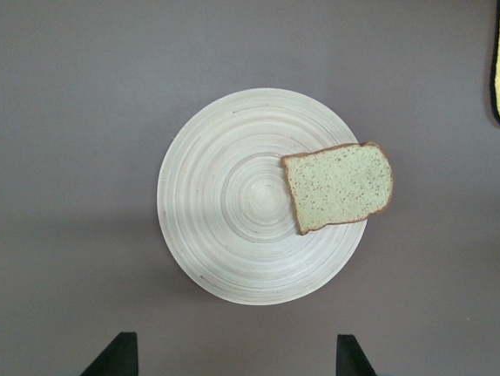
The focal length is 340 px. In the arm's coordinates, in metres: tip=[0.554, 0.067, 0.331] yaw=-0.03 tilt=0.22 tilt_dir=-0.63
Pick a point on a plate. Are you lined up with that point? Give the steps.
Plate: at (225, 205)
Spot straight below the gripper: (210, 210)
Error right in the picture ≈ 0.021 m
Error up in the picture ≈ 0.007 m
Picture right, in the arm's axes = (cos(yaw), sin(yaw)) = (cos(-0.03), sin(-0.03)) = (1.000, -0.030)
Picture up, in the arm's axes = (-sin(yaw), cos(yaw)) = (0.030, 1.000)
Move = error right × picture right + error up × picture up = 0.021 × (1.000, -0.030) + 0.007 × (0.030, 1.000) = (0.021, 0.006) m
Target = tip + move = (0.554, 0.067) + (0.021, 0.006) = (0.575, 0.073) m
Length of the move = √(0.021² + 0.006²) = 0.022 m
Lined up (within 0.02 m)? 0.022 ≥ 0.02, so no
